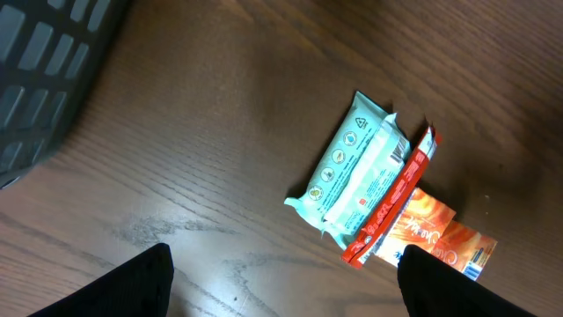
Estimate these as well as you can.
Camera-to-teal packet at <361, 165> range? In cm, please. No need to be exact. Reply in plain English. Measured from the camera, the teal packet at <361, 165> is 25 centimeters away.
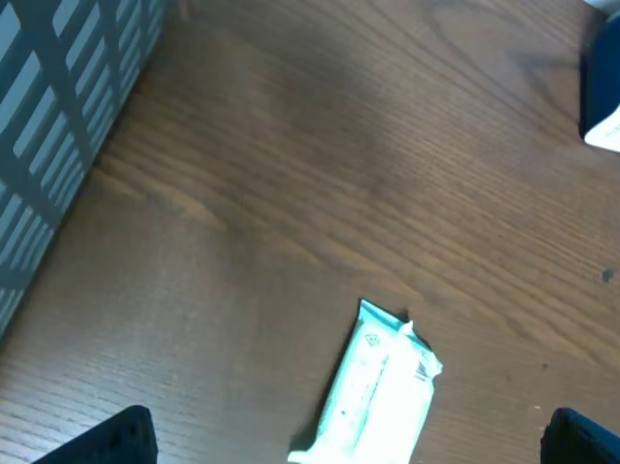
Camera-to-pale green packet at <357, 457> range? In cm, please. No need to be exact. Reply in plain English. Measured from the camera, the pale green packet at <357, 457> is 32 centimeters away.
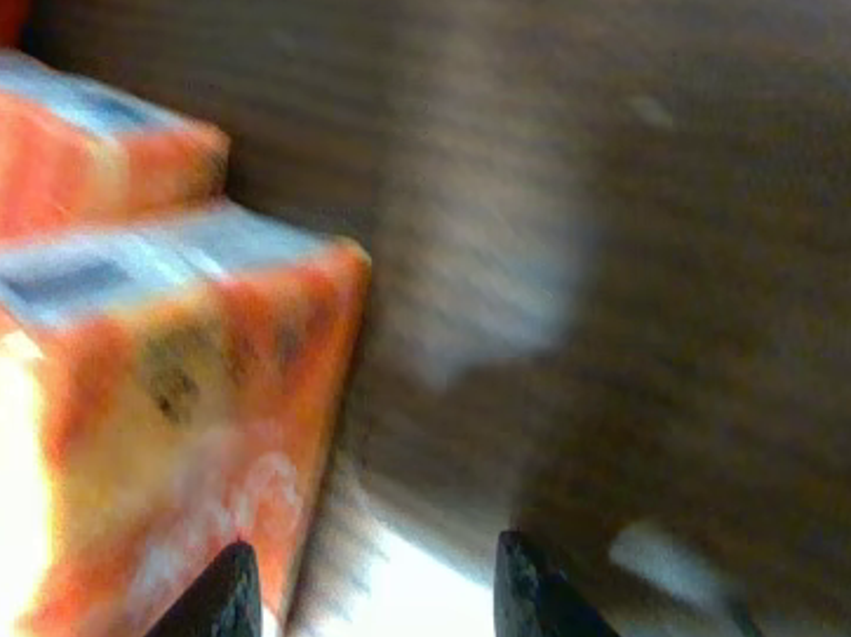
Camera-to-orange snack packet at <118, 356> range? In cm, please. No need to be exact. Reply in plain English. Measured from the camera, the orange snack packet at <118, 356> is 7 centimeters away.
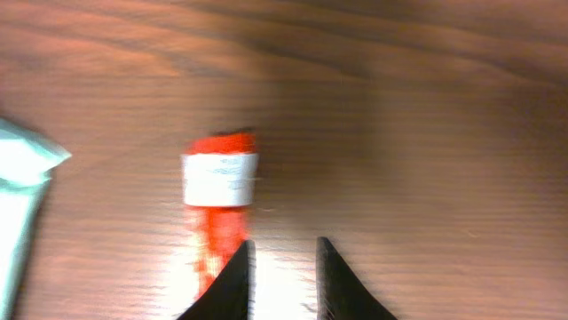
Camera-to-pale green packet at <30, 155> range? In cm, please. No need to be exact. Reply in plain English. Measured from the camera, the pale green packet at <30, 155> is 14 centimeters away.
